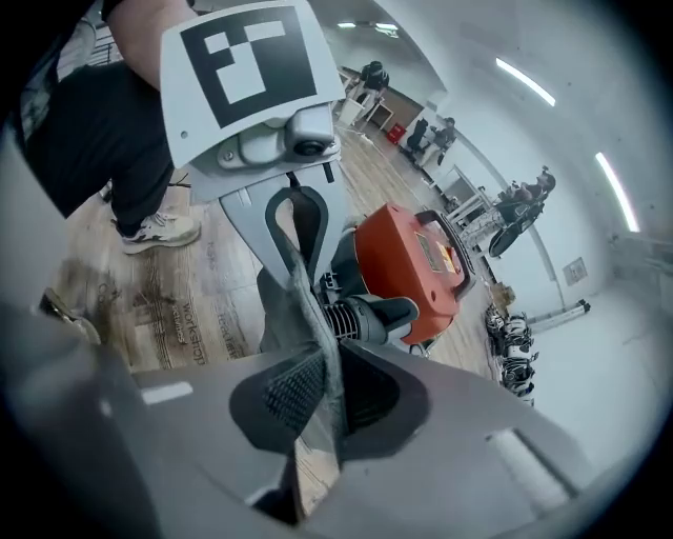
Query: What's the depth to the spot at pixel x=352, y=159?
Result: 142.5cm
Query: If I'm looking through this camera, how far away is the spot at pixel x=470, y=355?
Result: 100.2cm
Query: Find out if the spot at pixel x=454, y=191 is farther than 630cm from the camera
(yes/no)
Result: no
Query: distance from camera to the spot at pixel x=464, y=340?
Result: 103.2cm
